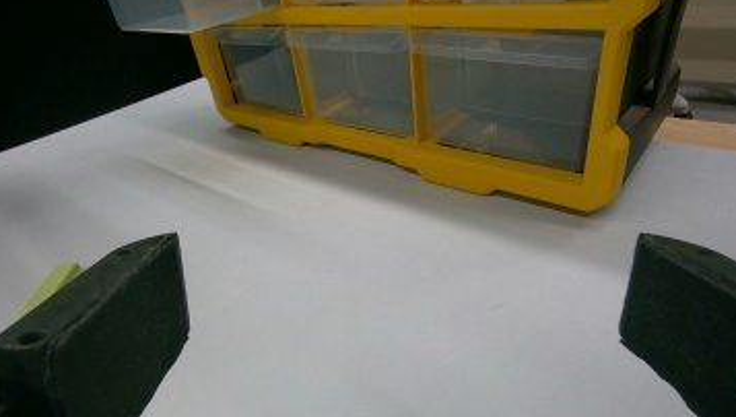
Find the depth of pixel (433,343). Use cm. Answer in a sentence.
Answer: Pixel (433,343) is at a depth of 21 cm.
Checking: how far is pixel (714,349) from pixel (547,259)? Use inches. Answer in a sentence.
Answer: The real-world distance between pixel (714,349) and pixel (547,259) is approximately 7 in.
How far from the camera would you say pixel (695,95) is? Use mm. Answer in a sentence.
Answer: Pixel (695,95) has a depth from the camera of 1913 mm.
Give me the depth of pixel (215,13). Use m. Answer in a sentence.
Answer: The distance from the camera to pixel (215,13) is 0.32 m.
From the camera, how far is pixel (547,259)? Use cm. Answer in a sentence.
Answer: Pixel (547,259) has a depth from the camera of 24 cm.
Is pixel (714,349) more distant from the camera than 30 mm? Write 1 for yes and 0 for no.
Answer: 1
